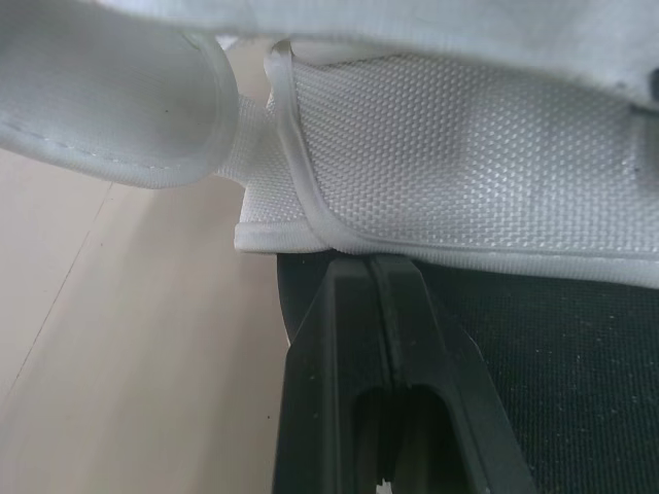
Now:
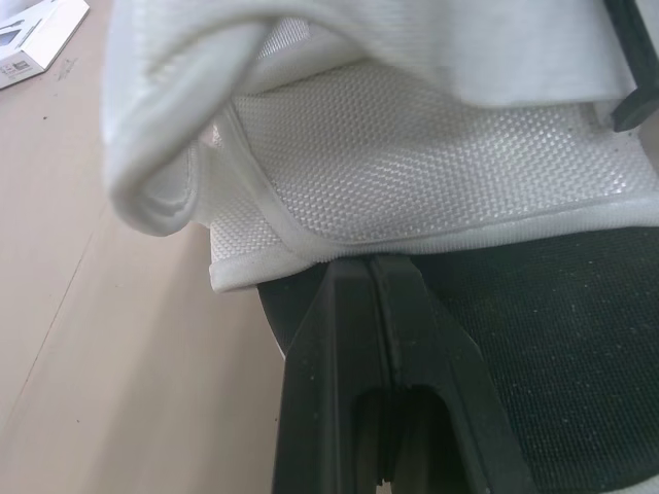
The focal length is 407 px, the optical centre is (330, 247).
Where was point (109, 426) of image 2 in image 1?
[106, 423]
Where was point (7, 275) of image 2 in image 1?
[4, 271]
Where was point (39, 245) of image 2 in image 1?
[37, 241]
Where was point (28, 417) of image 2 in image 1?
[22, 414]
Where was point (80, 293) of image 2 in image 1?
[79, 289]
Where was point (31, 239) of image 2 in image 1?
[29, 235]
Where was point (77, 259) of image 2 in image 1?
[76, 255]
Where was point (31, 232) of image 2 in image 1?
[29, 228]
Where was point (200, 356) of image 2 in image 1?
[200, 352]
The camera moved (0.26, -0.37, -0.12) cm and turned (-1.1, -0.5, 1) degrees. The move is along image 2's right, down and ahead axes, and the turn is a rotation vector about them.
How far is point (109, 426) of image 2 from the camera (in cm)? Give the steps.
Same point in image 1: (106, 423)
Lens distortion: small
Without the rotation = (106, 423) rotated by (1.1, 0.5, -1) degrees = (115, 417)
Disparity in y = 417 - 426 = -9 px, too small to triangulate
Depth: about 14.2 cm
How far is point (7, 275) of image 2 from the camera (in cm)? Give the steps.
Same point in image 1: (4, 271)
Lens distortion: small
Without the rotation = (4, 271) rotated by (1.1, 0.5, -1) degrees = (11, 269)
Disparity in y = 269 - 275 = -6 px, too small to triangulate
Depth: about 23.5 cm
